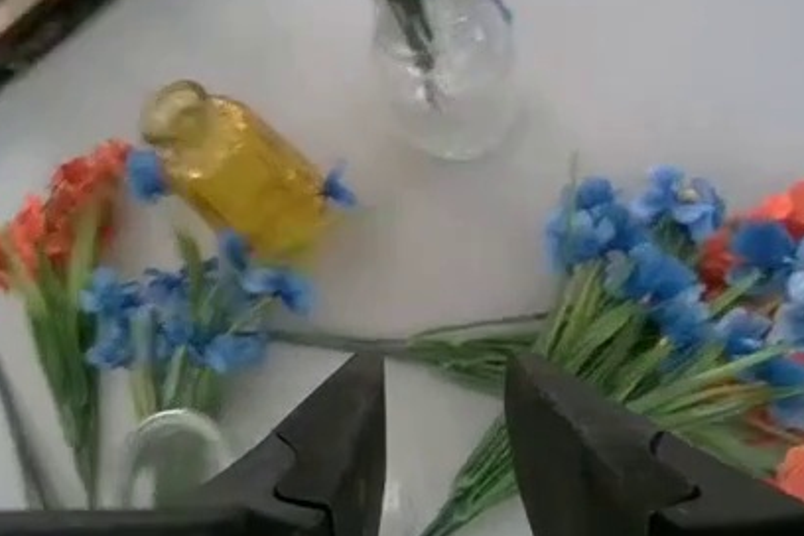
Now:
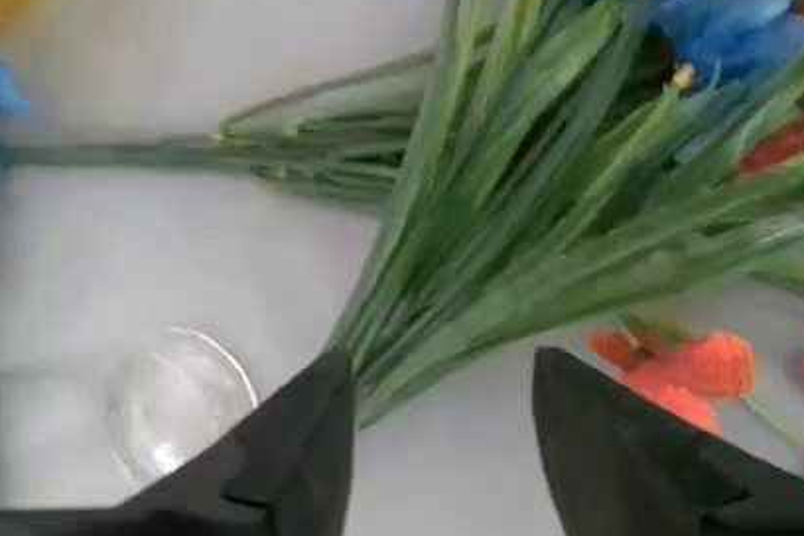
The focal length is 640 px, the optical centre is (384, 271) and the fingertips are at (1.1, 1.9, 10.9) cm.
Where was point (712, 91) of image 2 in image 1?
[677, 350]
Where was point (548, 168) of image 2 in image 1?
[596, 376]
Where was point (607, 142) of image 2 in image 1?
[626, 369]
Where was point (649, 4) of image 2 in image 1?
[646, 308]
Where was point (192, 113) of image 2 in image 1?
[392, 327]
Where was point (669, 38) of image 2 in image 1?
[656, 323]
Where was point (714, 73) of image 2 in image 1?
[678, 342]
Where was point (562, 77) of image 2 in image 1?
[605, 335]
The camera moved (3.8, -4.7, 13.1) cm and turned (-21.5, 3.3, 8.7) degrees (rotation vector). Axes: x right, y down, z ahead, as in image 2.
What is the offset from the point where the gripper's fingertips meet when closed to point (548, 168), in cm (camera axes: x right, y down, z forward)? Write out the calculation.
Same point in image 1: (596, 376)
Lens distortion: small
Without the rotation = (596, 376) rotated by (21.5, -3.3, -8.7) degrees = (554, 103)
Shift in y = 103 - 168 = -65 px
Pixels from centre = 103 - 271 = -168 px
Depth = (focal length · move down - pixels from centre · move ahead) / shift = (640 · (-4.7) - (-168) · 13.1) / (-65) = (-3008 - (-2200.8)) / (-65) = -807.2 / (-65) = 12.4 cm
Right of the camera = (x - centre x) · depth / focal length = (548 - 384) · 12.4 / 640 = 3.2 cm
Down from the camera = (y - centre y) · depth / focal length = (168 - 271) · 12.4 / 640 = -2.0 cm
Offset = (right, down, depth) - fingertips = (3.2, -2.0, 12.4) - (1.1, 1.9, 10.9) = (2.1, -3.9, 1.5) cm
Between the fingers? no
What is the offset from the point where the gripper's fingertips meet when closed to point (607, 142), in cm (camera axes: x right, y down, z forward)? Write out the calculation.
Same point in image 1: (626, 369)
Lens distortion: small
Without the rotation = (626, 369) rotated by (21.5, -3.3, -8.7) degrees = (583, 91)
Shift in y = 91 - 142 = -51 px
Pixels from centre = 91 - 271 = -180 px
Depth = (focal length · move down - pixels from centre · move ahead) / shift = (640 · (-4.7) - (-180) · 13.1) / (-51) = (-3008 - (-2358)) / (-51) = -650 / (-51) = 12.7 cm
Right of the camera = (x - centre x) · depth / focal length = (607 - 384) · 12.7 / 640 = 4.4 cm
Down from the camera = (y - centre y) · depth / focal length = (142 - 271) · 12.7 / 640 = -2.6 cm
Offset = (right, down, depth) - fingertips = (4.4, -2.6, 12.7) - (1.1, 1.9, 10.9) = (3.3, -4.5, 1.8) cm
Between the fingers? no
